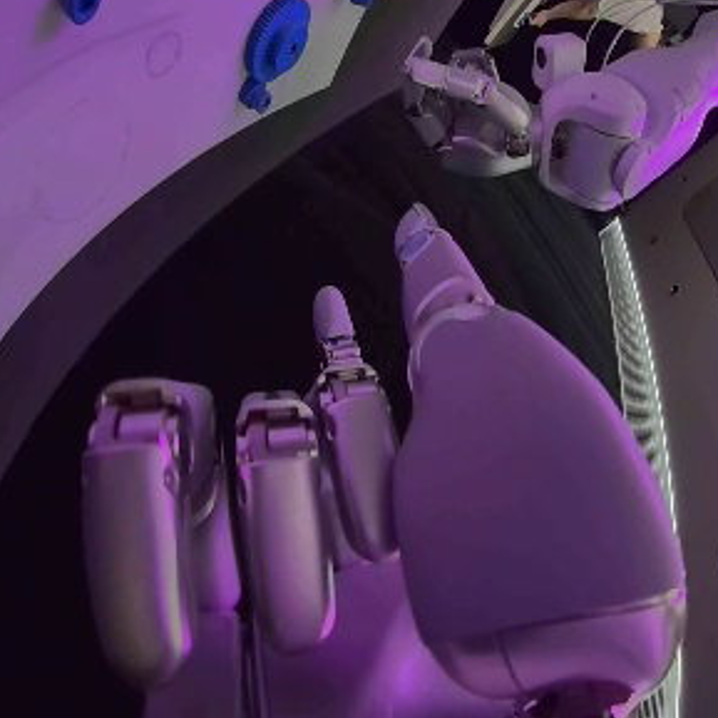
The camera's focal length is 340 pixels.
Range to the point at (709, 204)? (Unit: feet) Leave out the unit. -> 4
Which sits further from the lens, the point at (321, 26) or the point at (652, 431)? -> point at (652, 431)
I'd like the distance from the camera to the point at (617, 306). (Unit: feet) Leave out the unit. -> 6
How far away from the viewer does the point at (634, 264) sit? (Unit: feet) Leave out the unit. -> 6
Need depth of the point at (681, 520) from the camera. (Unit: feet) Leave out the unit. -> 3
